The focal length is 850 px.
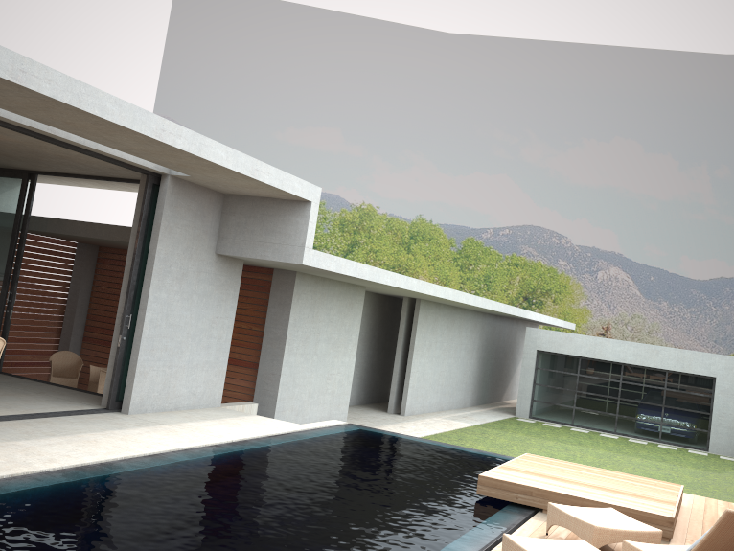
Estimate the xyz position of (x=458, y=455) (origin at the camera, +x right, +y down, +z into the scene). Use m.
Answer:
(1.29, 2.54, 12.20)

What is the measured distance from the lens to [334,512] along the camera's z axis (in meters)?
7.77

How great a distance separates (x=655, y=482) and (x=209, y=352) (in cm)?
654

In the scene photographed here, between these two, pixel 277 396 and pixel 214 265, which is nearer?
pixel 214 265

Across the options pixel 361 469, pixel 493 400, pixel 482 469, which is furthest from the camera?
pixel 493 400

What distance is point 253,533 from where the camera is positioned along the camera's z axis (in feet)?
21.9

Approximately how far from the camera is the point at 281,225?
40.6 feet

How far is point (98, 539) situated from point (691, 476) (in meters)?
15.6

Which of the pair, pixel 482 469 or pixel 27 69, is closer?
pixel 27 69

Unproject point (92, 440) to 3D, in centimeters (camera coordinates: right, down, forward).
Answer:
(-299, 179, 929)

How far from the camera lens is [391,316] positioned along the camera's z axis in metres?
24.1

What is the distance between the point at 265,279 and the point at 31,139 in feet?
20.9

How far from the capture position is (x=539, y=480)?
962 cm

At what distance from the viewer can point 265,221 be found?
1249 cm

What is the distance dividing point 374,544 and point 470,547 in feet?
2.93

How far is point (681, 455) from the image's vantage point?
74.3 ft

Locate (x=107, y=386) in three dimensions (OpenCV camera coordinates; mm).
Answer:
(-3516, 1502, 11531)

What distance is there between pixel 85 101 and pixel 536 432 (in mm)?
17581

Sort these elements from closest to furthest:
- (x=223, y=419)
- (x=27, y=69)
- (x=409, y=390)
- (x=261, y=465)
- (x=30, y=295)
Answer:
(x=27, y=69)
(x=261, y=465)
(x=223, y=419)
(x=30, y=295)
(x=409, y=390)

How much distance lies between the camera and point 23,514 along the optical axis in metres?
6.24

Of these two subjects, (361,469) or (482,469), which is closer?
(361,469)

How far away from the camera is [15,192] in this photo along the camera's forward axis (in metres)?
13.6

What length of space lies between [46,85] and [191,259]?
202 inches
